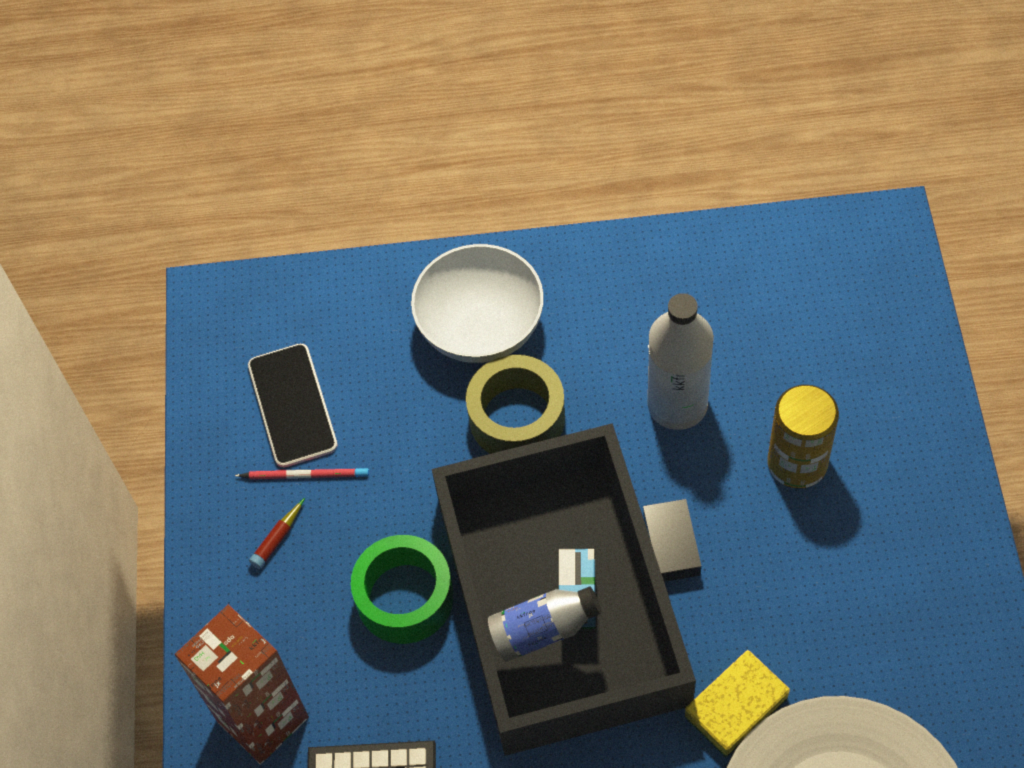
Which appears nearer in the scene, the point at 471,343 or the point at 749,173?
the point at 471,343

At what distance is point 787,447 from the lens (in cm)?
184.2

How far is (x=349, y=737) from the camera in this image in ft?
5.935

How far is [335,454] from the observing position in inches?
77.58

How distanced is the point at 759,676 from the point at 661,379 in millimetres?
328

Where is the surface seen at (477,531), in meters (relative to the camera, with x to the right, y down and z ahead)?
(-0.037, 0.160, 1.911)

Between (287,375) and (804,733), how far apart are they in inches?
27.67

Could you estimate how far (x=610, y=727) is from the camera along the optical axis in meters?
1.797

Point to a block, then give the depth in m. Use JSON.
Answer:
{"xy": [673, 539], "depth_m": 1.869}

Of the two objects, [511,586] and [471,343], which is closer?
[511,586]

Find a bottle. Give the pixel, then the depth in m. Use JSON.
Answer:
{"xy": [541, 621], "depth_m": 1.754}

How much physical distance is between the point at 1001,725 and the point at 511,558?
532mm

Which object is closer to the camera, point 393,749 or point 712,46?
point 393,749

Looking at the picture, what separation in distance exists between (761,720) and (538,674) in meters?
0.233

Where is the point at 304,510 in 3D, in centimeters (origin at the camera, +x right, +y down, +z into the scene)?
(-22.9, 13.9, 193.9)

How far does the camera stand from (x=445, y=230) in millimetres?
2895

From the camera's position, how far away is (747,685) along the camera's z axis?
70.23 inches

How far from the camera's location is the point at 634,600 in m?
1.862

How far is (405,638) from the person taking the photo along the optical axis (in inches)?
72.52
